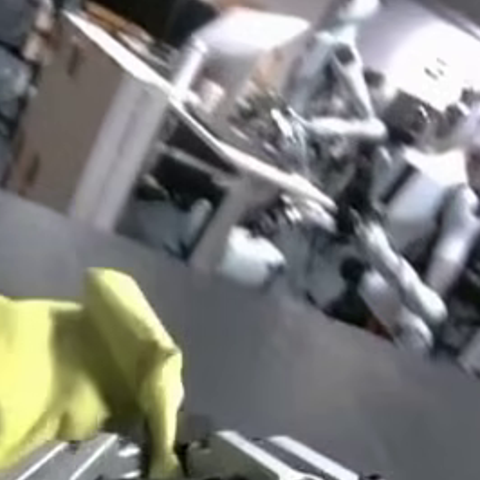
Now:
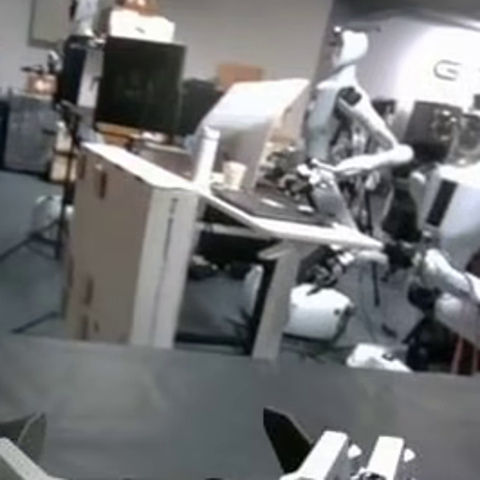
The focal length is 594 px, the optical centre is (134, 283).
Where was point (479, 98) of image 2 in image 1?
[465, 93]
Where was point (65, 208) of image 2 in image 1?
[30, 88]
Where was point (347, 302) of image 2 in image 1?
[280, 259]
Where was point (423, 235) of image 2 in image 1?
[372, 207]
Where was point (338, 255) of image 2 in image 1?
[286, 208]
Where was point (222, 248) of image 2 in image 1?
[178, 177]
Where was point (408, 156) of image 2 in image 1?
[381, 131]
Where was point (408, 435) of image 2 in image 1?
[316, 373]
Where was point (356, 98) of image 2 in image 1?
[349, 58]
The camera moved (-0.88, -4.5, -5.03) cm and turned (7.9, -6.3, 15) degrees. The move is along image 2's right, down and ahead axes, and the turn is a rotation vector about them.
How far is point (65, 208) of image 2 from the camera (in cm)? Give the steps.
In image 1: (30, 88)
Lens distortion: small
Without the rotation = (30, 88) rotated by (-7.9, 6.3, -15) degrees = (64, 200)
Parallax in y = 200 - 208 = -8 px, too small to triangulate
Depth by eye ≈ 387.0 cm
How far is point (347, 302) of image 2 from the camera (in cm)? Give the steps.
In image 1: (280, 259)
Lens distortion: small
Without the rotation = (280, 259) rotated by (-7.9, 6.3, -15) degrees = (350, 294)
Parallax in y = 294 - 302 = -8 px, too small to triangulate
Depth by eye ≈ 305.1 cm
